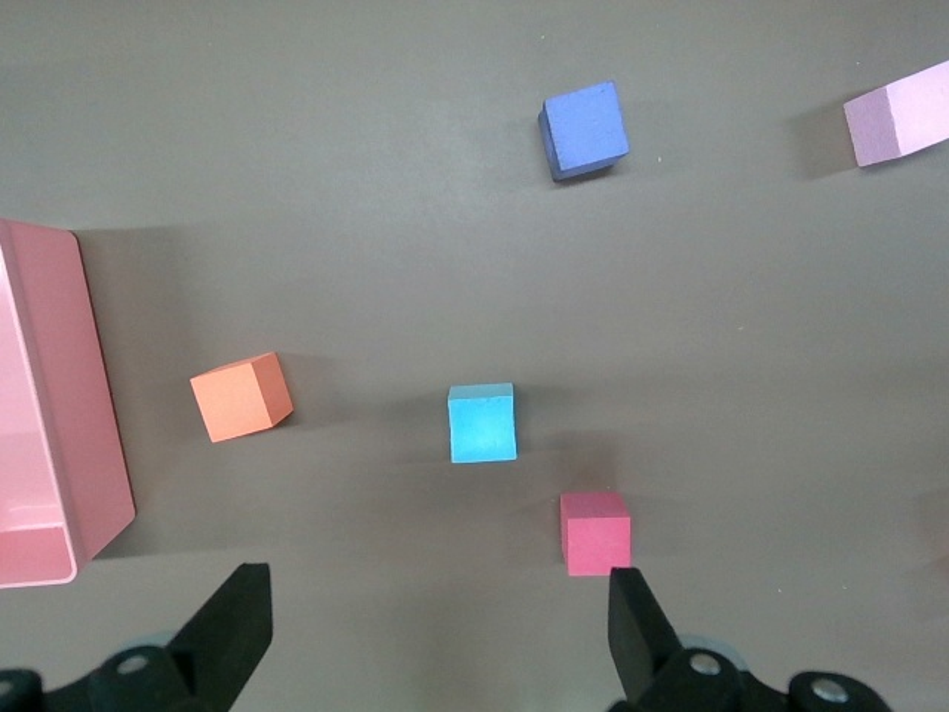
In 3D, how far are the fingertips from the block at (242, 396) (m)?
0.406m
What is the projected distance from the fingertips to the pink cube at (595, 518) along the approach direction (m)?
0.353m
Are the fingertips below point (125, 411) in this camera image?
yes
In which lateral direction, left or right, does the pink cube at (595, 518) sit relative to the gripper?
right
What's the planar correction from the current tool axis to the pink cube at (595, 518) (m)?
right: 0.116m, then down: 0.112m
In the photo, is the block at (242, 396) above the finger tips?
yes
